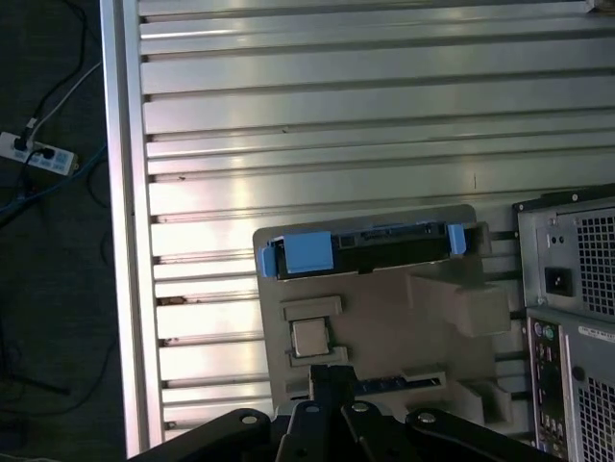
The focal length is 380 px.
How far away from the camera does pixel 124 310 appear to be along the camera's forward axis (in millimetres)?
366

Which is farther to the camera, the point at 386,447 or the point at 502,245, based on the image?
the point at 502,245

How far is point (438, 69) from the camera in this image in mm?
378

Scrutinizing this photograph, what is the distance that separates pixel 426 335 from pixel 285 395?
145 millimetres

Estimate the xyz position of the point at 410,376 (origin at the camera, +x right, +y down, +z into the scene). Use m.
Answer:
(0.094, 0.126, 0.342)

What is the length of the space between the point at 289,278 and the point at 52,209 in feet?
4.12

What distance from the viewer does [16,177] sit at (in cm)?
116.5

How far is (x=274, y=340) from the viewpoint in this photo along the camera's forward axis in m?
0.36

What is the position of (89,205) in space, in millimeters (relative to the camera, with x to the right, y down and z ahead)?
(-680, -98, 1190)

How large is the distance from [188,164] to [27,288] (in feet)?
3.70

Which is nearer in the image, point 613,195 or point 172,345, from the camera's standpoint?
point 613,195

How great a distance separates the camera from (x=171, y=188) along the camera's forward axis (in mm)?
371

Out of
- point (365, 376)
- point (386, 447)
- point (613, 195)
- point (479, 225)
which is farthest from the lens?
point (365, 376)

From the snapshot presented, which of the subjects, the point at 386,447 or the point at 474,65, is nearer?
the point at 386,447

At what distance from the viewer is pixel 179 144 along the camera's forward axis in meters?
0.37

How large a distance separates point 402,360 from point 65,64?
4.526 ft

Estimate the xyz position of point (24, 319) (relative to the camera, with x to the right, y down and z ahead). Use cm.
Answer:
(-87.9, 25.7, 117.5)

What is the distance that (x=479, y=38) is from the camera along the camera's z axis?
380 millimetres

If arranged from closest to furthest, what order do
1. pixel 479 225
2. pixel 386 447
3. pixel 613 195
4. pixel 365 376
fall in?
1. pixel 386 447
2. pixel 613 195
3. pixel 479 225
4. pixel 365 376

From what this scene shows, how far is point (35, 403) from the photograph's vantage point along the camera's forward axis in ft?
3.84

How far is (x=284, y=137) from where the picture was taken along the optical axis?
14.77 inches

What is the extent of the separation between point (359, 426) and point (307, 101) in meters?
0.33

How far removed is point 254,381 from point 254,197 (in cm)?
17.8
